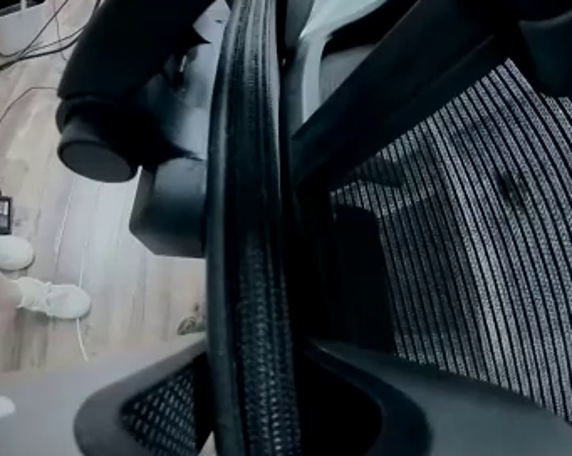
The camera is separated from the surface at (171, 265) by 94.1 centimeters.
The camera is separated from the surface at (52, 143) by 74.2 centimeters.
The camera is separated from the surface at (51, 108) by 75.3 centimeters.
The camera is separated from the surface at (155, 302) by 86.2 centimeters.
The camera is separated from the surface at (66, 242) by 71.4 centimeters.
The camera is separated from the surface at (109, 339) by 72.7 centimeters.
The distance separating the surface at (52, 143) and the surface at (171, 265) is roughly 71.2 centimeters.
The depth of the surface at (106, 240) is 80.8 centimeters.
